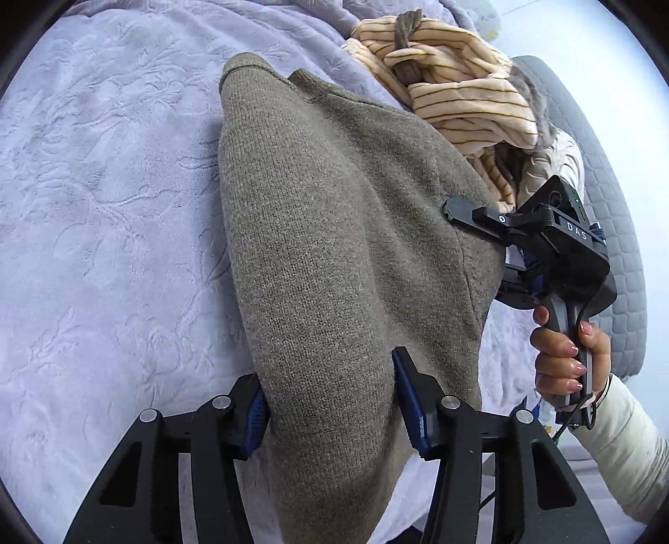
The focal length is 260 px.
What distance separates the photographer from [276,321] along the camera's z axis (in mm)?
95

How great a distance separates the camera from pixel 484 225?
14.7 centimetres

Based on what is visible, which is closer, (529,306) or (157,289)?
(157,289)

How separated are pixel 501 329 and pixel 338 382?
0.424 metres

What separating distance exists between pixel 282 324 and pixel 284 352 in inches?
0.40

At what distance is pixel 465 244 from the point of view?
0.512 ft

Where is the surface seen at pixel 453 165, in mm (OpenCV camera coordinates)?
(94, -95, 175)

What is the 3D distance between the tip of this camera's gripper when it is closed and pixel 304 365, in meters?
0.042

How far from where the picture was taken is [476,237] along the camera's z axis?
0.157 metres

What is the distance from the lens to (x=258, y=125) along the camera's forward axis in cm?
11.0

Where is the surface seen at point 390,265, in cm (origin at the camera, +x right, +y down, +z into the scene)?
(3.1, -1.1, 14.4)

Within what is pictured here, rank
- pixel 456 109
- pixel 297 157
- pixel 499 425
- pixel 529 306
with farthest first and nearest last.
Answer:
pixel 456 109 → pixel 529 306 → pixel 297 157 → pixel 499 425

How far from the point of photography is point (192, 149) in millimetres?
144

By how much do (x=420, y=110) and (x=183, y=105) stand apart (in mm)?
285

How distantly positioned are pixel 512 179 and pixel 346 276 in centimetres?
50.3

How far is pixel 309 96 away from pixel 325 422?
0.209 meters

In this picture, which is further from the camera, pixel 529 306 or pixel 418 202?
pixel 529 306

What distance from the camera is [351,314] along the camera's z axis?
10.3cm

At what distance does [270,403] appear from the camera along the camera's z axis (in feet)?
0.296

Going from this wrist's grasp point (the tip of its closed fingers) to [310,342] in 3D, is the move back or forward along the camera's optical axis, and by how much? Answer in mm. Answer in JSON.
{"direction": "back", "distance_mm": 37}

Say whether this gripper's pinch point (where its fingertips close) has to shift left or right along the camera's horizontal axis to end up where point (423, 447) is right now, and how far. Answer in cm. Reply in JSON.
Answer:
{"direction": "right", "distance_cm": 2.7}

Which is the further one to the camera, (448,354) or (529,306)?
(529,306)

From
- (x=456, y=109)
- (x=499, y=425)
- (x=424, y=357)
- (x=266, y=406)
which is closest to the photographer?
(x=499, y=425)

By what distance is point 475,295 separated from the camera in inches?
6.22

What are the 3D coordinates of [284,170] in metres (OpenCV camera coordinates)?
(-0.023, -0.051, 0.106)

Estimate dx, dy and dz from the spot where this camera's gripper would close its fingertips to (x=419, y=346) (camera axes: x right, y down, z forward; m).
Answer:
(0.051, 0.003, 0.018)

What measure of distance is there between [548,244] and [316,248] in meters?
0.153
